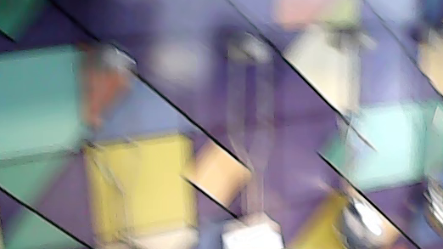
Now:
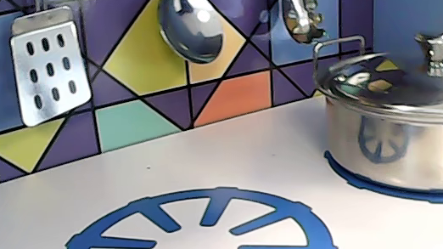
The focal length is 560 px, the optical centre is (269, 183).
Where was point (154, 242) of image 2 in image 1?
out of view
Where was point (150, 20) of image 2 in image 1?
[330, 223]
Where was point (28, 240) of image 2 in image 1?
out of view
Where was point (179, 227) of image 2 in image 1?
out of view
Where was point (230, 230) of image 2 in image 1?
out of view
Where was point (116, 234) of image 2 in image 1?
out of view
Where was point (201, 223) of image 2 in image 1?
out of view
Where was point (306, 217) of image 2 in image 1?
out of view
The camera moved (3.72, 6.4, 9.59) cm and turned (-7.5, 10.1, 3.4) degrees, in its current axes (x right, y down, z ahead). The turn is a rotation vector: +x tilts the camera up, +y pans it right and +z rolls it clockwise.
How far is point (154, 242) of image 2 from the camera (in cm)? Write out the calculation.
Same point in image 1: out of view, so can't triangulate
Depth ≈ 21.0 cm
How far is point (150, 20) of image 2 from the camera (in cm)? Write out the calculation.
Same point in image 1: (330, 223)
Lens distortion: small
Without the rotation = (330, 223) rotated by (7.5, -10.1, -3.4) degrees = (231, 149)
Shift in y = 149 - 20 = 129 px
Pixels from centre = 149 - 183 = -34 px
Depth = (focal length × move down - pixels from centre × move ahead) / shift = (560 × 6.4 - (-34) × 9.59) / 129 = (3584 - (-326.06)) / 129 = 3910.06 / 129 = 30.3 cm
